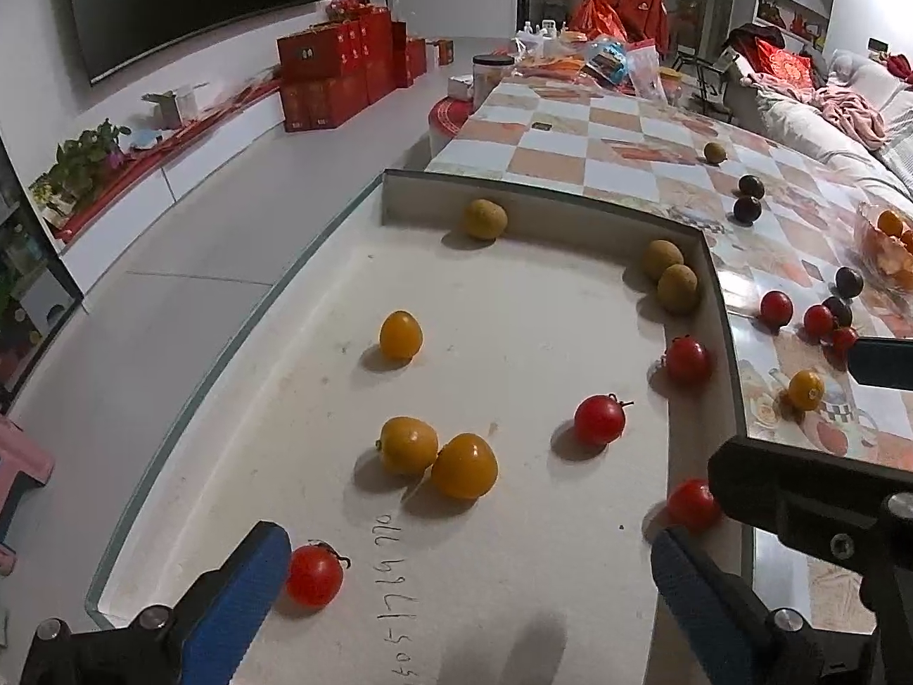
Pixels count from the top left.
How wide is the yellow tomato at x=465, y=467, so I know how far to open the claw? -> 2.2 centimeters
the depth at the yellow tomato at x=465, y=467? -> 14.4 centimeters
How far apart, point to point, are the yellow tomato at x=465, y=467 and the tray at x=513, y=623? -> 5.5 centimeters
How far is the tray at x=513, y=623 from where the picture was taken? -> 12.9 centimeters
